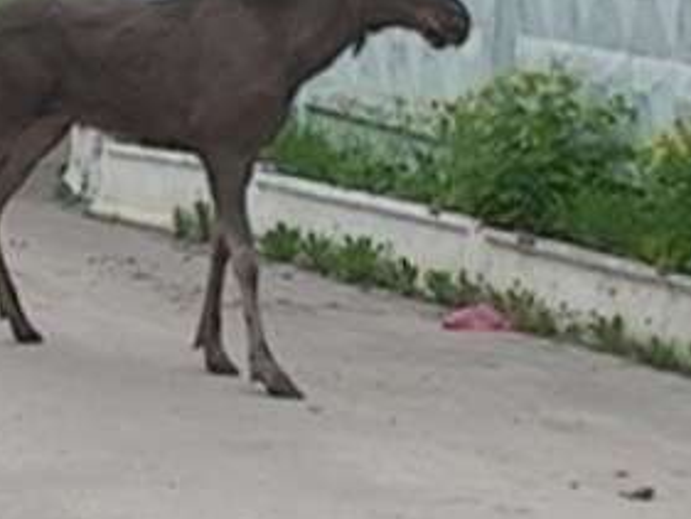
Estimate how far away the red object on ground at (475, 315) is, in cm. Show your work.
Endpoints: (440, 321), (509, 321)
Real span ≈ 27.5 cm
Span in the image = 509 − 440 = 69 px
Focal length ≈ 2950 px
Distance = focal length × real span / span in the image = 2950 × 27.5 / 69 = 1175.7 cm
